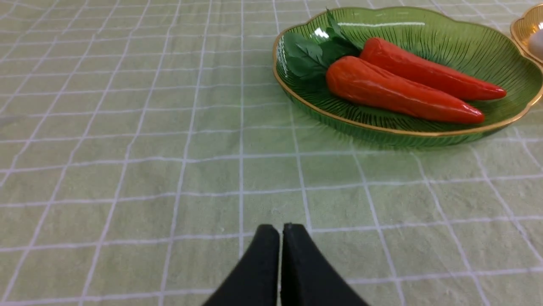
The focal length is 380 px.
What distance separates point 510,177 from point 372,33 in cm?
22.9

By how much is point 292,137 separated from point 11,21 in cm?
47.0

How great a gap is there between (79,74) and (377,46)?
1.062 feet

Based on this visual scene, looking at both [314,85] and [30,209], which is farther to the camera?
[314,85]

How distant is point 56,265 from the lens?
247mm

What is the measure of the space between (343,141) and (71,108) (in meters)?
0.266

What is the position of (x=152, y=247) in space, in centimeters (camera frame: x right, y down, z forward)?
(-8.0, 6.0, 25.6)

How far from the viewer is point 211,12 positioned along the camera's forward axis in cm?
55.6

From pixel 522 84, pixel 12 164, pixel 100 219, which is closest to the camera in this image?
pixel 100 219

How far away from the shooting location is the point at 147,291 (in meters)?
0.233

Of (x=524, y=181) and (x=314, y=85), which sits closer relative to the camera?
(x=524, y=181)

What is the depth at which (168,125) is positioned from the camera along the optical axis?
356 mm

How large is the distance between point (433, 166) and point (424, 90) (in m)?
0.075

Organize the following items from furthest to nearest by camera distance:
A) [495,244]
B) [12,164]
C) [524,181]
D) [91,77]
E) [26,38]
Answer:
[26,38]
[91,77]
[12,164]
[524,181]
[495,244]

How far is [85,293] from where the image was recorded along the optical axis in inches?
9.15

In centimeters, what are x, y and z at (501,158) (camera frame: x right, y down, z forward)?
(18.7, 0.0, 31.5)

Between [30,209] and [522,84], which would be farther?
[522,84]

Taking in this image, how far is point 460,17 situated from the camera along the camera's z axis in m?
0.538

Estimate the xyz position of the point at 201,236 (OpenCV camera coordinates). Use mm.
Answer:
(-49, 54, 262)

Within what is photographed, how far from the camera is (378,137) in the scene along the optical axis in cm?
30.1

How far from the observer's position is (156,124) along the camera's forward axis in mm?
358

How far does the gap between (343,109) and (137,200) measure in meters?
0.204

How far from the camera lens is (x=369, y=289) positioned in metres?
0.232
